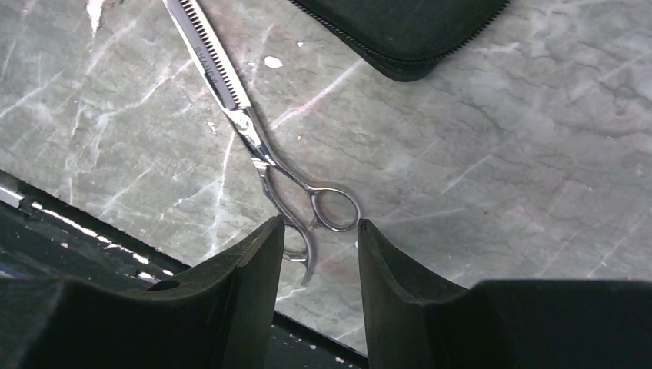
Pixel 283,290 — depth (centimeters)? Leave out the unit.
20.6
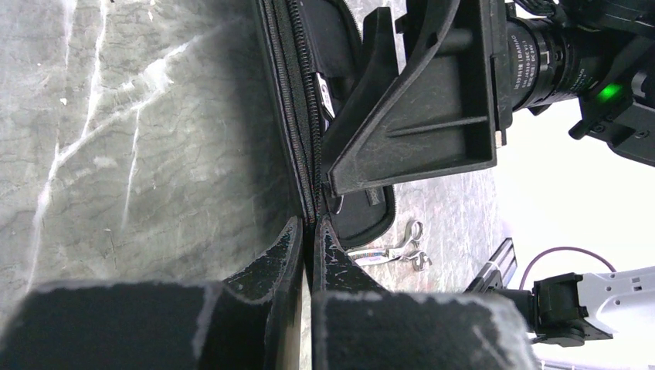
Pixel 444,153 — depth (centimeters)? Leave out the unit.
16.7
